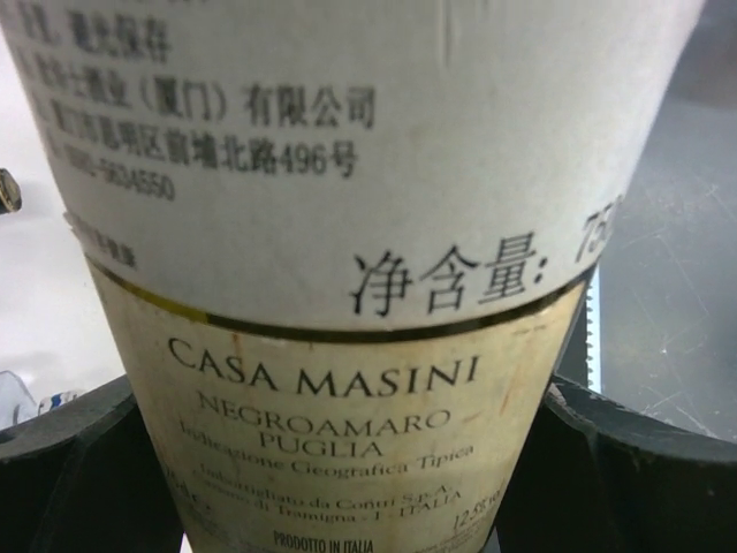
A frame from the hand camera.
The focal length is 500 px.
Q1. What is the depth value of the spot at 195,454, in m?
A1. Roughly 0.069 meters from the viewpoint.

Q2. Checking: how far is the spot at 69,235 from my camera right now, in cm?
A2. Maybe 37.7 centimeters.

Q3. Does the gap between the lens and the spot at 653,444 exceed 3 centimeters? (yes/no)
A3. yes

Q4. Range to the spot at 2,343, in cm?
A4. Looks like 34.8 centimeters.

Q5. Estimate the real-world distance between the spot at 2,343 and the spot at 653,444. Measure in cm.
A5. roughly 41.4 centimeters

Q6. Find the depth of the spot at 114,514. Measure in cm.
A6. About 7.8 centimeters from the camera.

